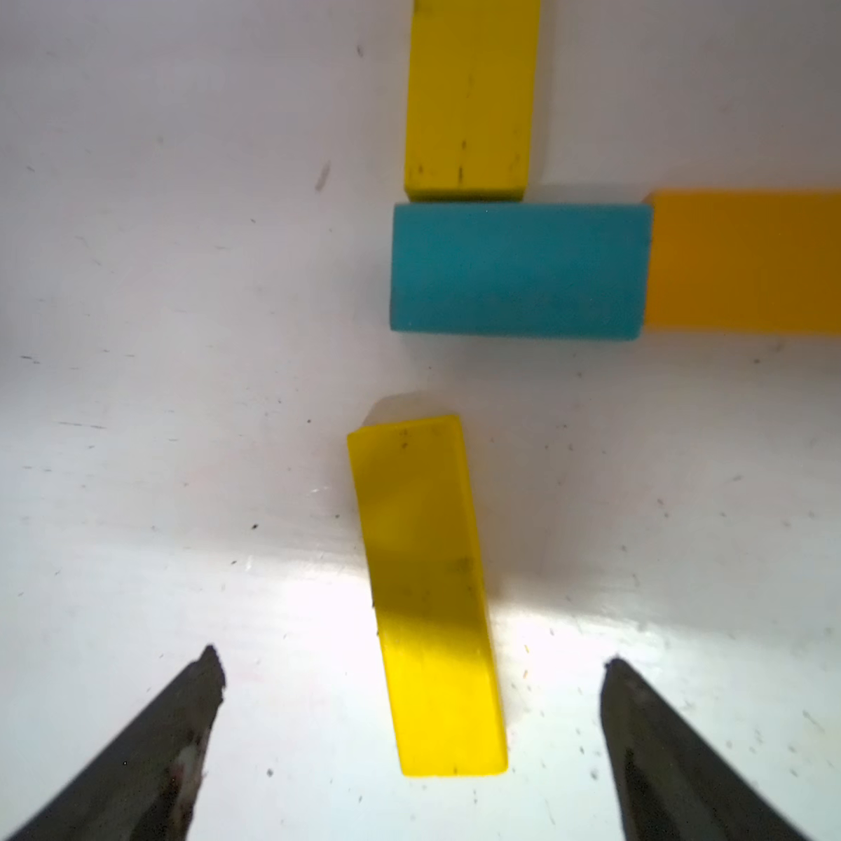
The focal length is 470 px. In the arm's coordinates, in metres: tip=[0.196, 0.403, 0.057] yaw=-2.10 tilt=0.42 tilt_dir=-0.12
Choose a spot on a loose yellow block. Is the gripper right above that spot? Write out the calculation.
Loose yellow block: pixel (423, 598)
Going straight down, the gripper lands at: (418, 612)
Offset right in the image ≈ 0.001 m
Offset up in the image ≈ 0.004 m
Image right, in the arm's axes = (cos(yaw), sin(yaw)) = (cos(-2.10), sin(-2.10)) = (-0.505, -0.863)
Image up, in the arm's axes = (-sin(yaw), cos(yaw)) = (0.863, -0.505)
Move = offset right * image right + offset up * image up = 0.001 * (-0.505, -0.863) + 0.004 * (0.863, -0.505) = (0.003, -0.003) m
Goal = tip + move = (0.196, 0.403) + (0.003, -0.003) = (0.199, 0.400) m
Distance to move = sqrt(0.003^2 + (-0.003)^2) = 0.004 m
Lined up (within 0.02 m)? 0.004 < 0.02, so yes
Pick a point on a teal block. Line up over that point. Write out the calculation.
Teal block: pixel (517, 269)
Going straight down, the gripper lands at: (418, 612)
Offset right in the image ≈ 0.024 m
Offset up in the image ≈ 0.082 m
Image right, in the arm's axes = (cos(yaw), sin(yaw)) = (cos(-2.10), sin(-2.10)) = (-0.505, -0.863)
Image up, in the arm's axes = (-sin(yaw), cos(yaw)) = (0.863, -0.505)
Move = offset right * image right + offset up * image up = 0.024 * (-0.505, -0.863) + 0.082 * (0.863, -0.505) = (0.059, -0.062) m
Goal = tip + move = (0.196, 0.403) + (0.059, -0.062) = (0.255, 0.341) m
Distance to move = sqrt(0.059^2 + (-0.062)^2) = 0.086 m
Lined up already (within 0.02 m)? 0.086 >= 0.02, so no
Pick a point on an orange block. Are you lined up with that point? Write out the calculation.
Orange block: pixel (795, 263)
Going straight down, the gripper lands at: (418, 612)
Offset right in the image ≈ 0.083 m
Offset up in the image ≈ 0.082 m
Image right, in the arm's axes = (cos(yaw), sin(yaw)) = (cos(-2.10), sin(-2.10)) = (-0.505, -0.863)
Image up, in the arm's axes = (-sin(yaw), cos(yaw)) = (0.863, -0.505)
Move = offset right * image right + offset up * image up = 0.083 * (-0.505, -0.863) + 0.082 * (0.863, -0.505) = (0.029, -0.113) m
Goal = tip + move = (0.196, 0.403) + (0.029, -0.113) = (0.225, 0.290) m
Distance to move = sqrt(0.029^2 + (-0.113)^2) = 0.117 m
Lined up (within 0.02 m)? 0.117 >= 0.02, so no
